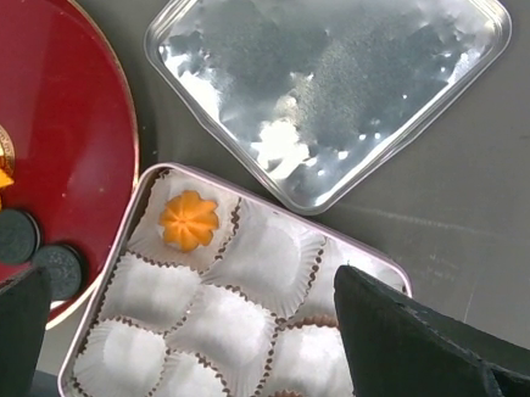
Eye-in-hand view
Suppose two copies of the red plate located at <28, 66> slid sideways at the same speed in opposite directions. Which way, left or right, is the one that exits the photo last going?

right

From the camera's view, which way, left or right, would the lid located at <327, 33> need to slide to meet the gripper?

left

